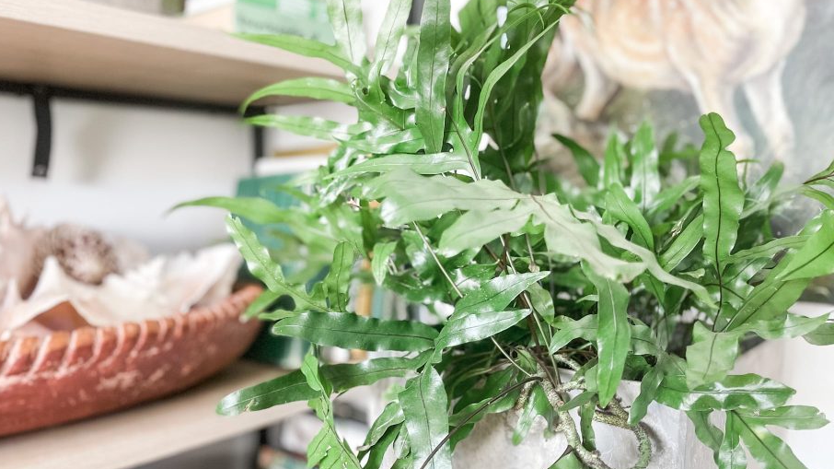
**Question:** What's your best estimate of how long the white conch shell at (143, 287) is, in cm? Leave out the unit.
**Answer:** 17.6

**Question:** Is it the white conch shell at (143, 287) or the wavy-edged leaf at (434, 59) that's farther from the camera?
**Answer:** white conch shell

